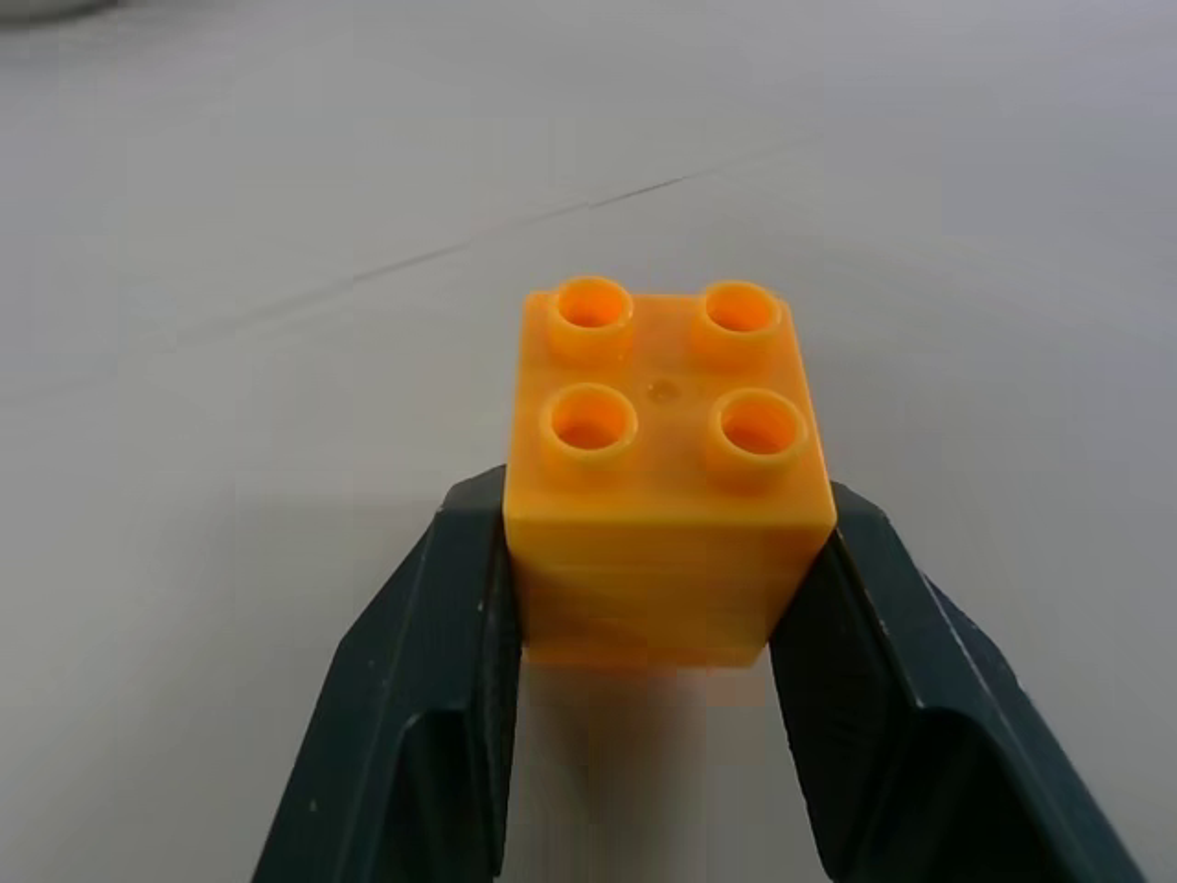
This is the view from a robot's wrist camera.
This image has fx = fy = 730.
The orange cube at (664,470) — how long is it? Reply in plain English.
Best guess, 0.046 metres.
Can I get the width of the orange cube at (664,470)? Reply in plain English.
About 0.032 metres across.
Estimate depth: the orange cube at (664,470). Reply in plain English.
The camera is 0.072 metres from the orange cube at (664,470).
